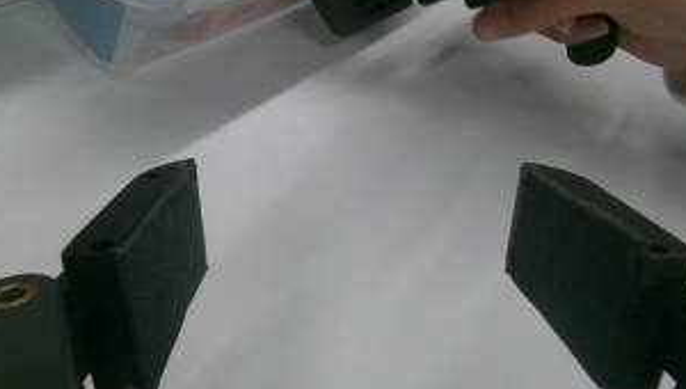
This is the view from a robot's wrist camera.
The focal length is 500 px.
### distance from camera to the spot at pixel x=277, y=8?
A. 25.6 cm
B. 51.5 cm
A

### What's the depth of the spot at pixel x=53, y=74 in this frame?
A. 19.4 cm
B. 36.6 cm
A

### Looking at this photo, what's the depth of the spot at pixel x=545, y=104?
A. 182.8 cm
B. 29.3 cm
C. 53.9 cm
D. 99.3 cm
B

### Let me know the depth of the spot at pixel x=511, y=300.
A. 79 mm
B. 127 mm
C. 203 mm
C

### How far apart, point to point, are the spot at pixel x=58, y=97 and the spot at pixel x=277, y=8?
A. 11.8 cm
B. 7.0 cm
A

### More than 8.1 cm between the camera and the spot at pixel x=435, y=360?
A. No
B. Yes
B

